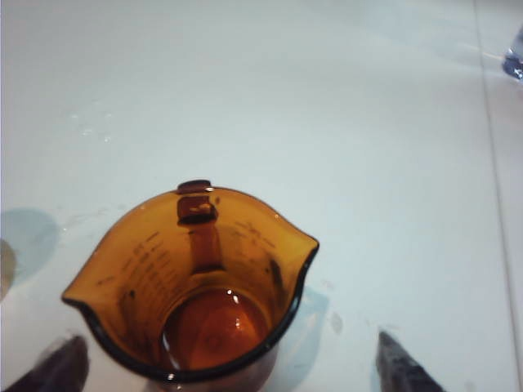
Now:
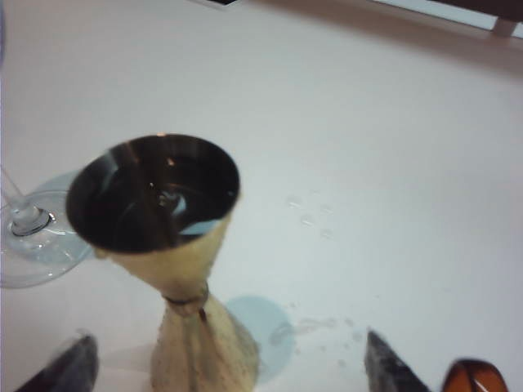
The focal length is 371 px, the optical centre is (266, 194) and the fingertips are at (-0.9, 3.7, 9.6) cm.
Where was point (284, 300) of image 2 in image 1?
[51, 206]
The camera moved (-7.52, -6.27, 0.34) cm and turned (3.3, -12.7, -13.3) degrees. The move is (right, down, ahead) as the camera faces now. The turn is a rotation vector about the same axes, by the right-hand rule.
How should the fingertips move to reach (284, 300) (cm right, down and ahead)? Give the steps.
Same point in image 1: (51, 206)
Lens distortion: small
Corrected for the turn = (51, 206) rotated by (-3.3, 12.7, 13.3) degrees = (149, 189)
Parallax in x = 149 - 284 = -135 px
Pixels from centre = 149 - 266 = -117 px
Depth = (focal length × move right - pixels from centre × move ahead) / parallax = (371 × (-7.52) - (-117) × 0.34) / (-135) = (-2789.92 - (-39.78)) / (-135) = -2750.14 / (-135) = 20.4 cm
Right of the camera = (x - centre x) × depth / focal length = (284 - 266) × 20.4 / 371 = 1.0 cm
Down from the camera = (y - centre y) × depth / focal length = (300 - 194) × 20.4 / 371 = 5.8 cm
Offset = (right, down, depth) - fingertips = (1.0, 5.8, 20.4) - (-0.9, 3.7, 9.6) = (1.9, 2.1, 10.8) cm
Between the fingers? no
